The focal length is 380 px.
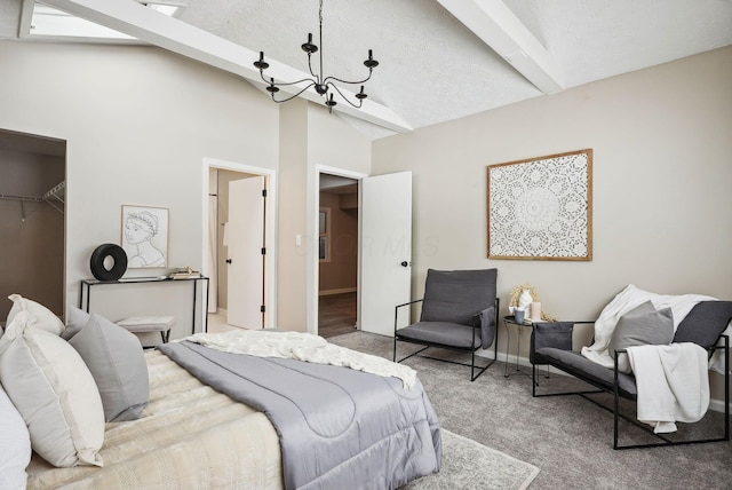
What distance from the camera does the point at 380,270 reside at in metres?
4.93

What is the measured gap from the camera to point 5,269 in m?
4.70

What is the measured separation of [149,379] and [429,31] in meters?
3.23

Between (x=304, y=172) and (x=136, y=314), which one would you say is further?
(x=304, y=172)

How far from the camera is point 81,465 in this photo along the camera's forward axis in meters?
1.11

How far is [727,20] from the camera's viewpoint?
2551mm

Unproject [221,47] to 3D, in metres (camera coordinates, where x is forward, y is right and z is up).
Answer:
(3.08, -1.18, 1.60)

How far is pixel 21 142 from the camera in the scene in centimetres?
433

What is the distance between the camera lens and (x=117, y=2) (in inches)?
99.7

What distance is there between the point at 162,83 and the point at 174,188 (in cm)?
107

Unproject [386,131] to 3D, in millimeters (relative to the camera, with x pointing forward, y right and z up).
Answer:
(4961, 262, 1491)

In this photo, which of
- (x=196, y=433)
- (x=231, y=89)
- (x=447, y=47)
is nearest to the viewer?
(x=196, y=433)

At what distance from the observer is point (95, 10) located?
7.96ft

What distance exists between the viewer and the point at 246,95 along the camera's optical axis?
4570mm

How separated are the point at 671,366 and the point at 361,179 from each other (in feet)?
12.6

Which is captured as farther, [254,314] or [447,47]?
[254,314]

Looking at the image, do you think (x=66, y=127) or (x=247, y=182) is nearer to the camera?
(x=66, y=127)

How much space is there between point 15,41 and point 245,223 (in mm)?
2748

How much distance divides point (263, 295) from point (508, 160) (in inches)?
130

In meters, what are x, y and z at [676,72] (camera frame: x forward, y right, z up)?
(2.93, 2.40, 1.33)

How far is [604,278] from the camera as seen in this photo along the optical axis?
10.7 feet

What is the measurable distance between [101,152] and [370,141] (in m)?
3.12

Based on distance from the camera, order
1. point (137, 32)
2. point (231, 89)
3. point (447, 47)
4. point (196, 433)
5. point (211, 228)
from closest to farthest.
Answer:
point (196, 433)
point (137, 32)
point (447, 47)
point (231, 89)
point (211, 228)
